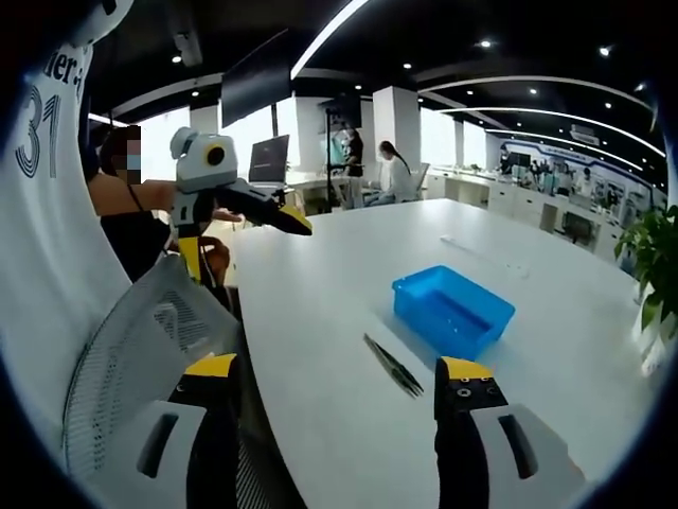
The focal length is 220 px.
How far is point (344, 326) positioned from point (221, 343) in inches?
7.32

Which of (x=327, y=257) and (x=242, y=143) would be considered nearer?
(x=327, y=257)

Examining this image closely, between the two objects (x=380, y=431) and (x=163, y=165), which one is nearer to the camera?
(x=380, y=431)

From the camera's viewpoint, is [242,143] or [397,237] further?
[242,143]

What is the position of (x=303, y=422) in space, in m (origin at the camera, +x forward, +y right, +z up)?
(0.186, -0.039, -0.171)

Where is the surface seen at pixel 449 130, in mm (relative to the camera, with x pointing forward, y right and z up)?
(4475, 2723, 3202)

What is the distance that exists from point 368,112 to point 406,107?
86.8 centimetres

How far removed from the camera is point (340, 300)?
1.272 feet

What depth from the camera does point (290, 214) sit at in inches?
9.91

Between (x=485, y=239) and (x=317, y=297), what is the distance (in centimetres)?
58.3

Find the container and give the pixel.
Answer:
(455, 309)

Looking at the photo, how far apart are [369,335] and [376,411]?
12.2 cm

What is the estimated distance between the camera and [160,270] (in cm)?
21.7

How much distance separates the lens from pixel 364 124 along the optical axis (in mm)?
4148

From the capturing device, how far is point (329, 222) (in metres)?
0.823

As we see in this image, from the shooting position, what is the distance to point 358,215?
891mm

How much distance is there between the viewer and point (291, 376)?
0.243m

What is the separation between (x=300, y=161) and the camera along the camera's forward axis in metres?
4.011
